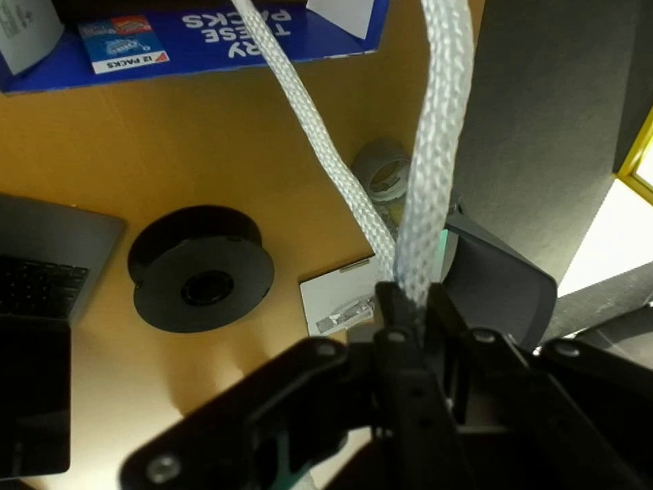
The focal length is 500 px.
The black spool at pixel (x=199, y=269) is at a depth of 66.9 cm.
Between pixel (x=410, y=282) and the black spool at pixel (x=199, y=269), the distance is 54.8 cm.
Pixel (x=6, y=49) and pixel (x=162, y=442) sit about 27.5 cm from each other.
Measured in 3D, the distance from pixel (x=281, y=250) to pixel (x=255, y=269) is 10.4 cm.
